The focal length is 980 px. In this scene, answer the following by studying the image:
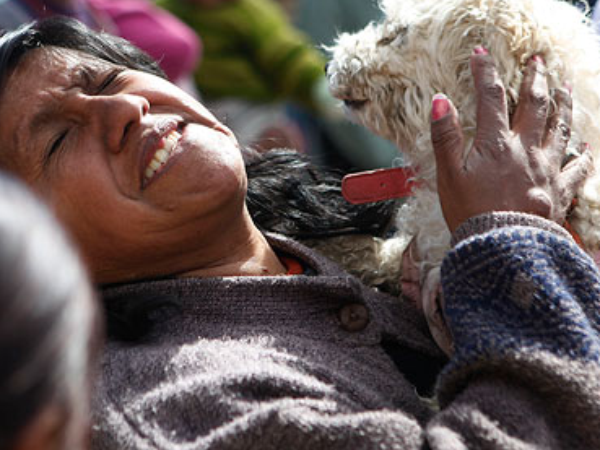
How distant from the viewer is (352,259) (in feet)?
7.28

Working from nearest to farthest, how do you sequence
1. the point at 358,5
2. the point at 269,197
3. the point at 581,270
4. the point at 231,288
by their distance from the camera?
the point at 581,270
the point at 231,288
the point at 269,197
the point at 358,5

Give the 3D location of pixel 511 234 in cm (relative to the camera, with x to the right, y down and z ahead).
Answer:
(34, 2, 155)

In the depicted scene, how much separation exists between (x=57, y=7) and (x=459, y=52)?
267 centimetres

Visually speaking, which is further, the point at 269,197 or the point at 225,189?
the point at 269,197

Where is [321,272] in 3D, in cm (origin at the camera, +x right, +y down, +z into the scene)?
(4, 10, 201)

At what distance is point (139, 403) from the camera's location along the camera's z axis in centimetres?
159

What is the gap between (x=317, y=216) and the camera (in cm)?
230

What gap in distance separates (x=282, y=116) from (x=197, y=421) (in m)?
4.39

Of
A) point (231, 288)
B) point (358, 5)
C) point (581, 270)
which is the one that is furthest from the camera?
point (358, 5)

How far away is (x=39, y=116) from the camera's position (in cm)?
194

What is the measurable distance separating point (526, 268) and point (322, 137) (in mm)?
4346

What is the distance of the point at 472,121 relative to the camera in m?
1.84

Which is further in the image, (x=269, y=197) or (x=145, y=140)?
(x=269, y=197)

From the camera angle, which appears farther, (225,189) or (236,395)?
(225,189)

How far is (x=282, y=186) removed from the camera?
7.77ft

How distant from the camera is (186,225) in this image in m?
1.88

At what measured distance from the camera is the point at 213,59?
233 inches

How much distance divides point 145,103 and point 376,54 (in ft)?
1.55

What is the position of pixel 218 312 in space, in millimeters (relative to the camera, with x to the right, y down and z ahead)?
(-150, 162, 1825)

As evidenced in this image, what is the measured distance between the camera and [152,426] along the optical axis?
61.1 inches

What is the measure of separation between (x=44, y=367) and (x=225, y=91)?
16.7 ft

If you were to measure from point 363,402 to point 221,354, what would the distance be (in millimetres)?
255
